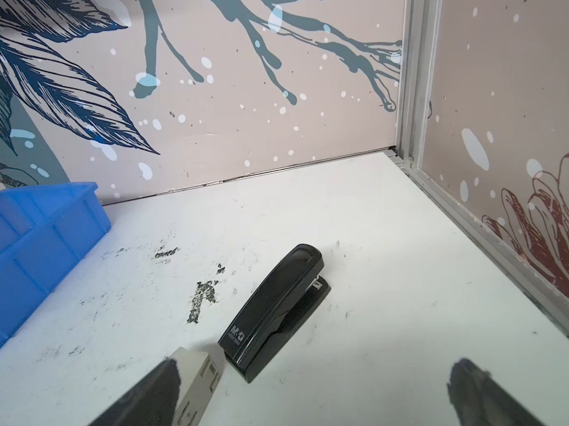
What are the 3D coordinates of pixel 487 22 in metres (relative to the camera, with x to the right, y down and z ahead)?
(0.229, -0.200, 0.288)

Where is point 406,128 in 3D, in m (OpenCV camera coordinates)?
(0.219, -0.140, 0.472)

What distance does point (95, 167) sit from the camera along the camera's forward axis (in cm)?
47.7

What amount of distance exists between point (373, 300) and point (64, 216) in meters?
0.344

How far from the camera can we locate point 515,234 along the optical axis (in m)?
0.302

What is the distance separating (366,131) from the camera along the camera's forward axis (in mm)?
490

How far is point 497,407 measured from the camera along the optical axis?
2.60 inches

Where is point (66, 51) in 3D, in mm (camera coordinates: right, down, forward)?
(-285, -199, 402)

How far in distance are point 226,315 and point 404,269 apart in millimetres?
175

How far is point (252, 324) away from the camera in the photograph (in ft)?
0.660

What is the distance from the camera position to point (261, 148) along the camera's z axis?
49.1 centimetres

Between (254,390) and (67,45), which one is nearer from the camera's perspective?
(254,390)

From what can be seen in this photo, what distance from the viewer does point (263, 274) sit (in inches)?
11.38

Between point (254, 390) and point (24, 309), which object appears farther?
point (24, 309)

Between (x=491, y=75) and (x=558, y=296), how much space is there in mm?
237

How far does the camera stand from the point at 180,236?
0.364m

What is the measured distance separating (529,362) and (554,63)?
0.790ft

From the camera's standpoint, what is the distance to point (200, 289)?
0.289 meters

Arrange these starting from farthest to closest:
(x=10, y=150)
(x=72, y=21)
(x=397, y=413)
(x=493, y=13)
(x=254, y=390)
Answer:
1. (x=10, y=150)
2. (x=72, y=21)
3. (x=493, y=13)
4. (x=254, y=390)
5. (x=397, y=413)

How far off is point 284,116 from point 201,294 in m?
0.304

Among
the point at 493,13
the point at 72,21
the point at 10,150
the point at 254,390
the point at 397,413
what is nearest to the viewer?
the point at 397,413

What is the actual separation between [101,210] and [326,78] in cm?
36.8

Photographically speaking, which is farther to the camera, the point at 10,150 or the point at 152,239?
the point at 10,150
